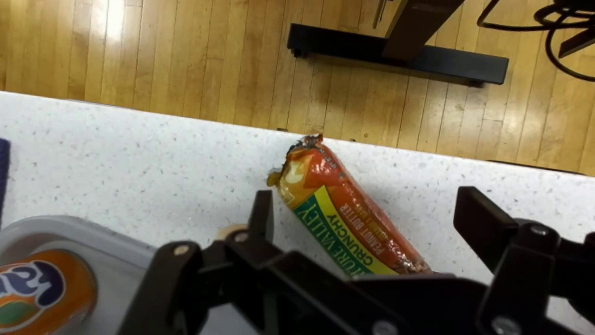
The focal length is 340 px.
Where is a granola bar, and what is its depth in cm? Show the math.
Location: (344, 214)
Edges: (319, 243), (372, 200)
Size in pixels = √((372 - 319)² + (243 - 200)²) = 68 px
Physical size ≈ 4.1 cm
Distance = focal length × physical size / size in pixels = 340 × 4.1 / 68 = 20.5 cm
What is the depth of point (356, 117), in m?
1.003
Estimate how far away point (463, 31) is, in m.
0.943
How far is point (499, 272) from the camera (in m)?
0.089
